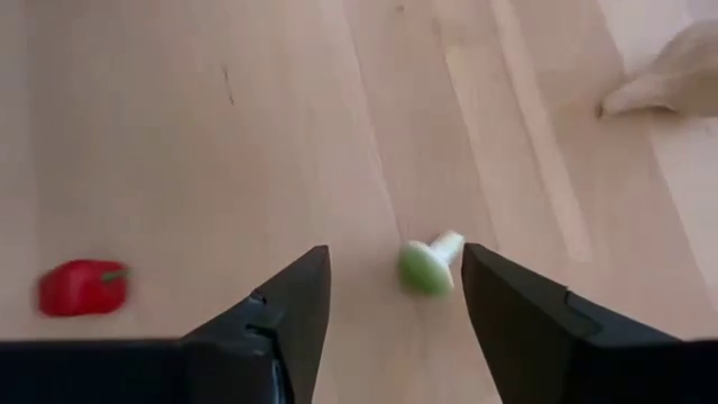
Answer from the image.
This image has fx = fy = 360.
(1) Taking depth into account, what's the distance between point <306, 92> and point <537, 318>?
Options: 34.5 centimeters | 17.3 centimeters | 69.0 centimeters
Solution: 17.3 centimeters
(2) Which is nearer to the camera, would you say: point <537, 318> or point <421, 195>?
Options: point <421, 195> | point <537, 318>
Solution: point <537, 318>
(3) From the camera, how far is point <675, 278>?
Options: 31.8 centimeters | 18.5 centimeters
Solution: 18.5 centimeters
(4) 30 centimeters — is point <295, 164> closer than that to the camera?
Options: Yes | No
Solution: Yes
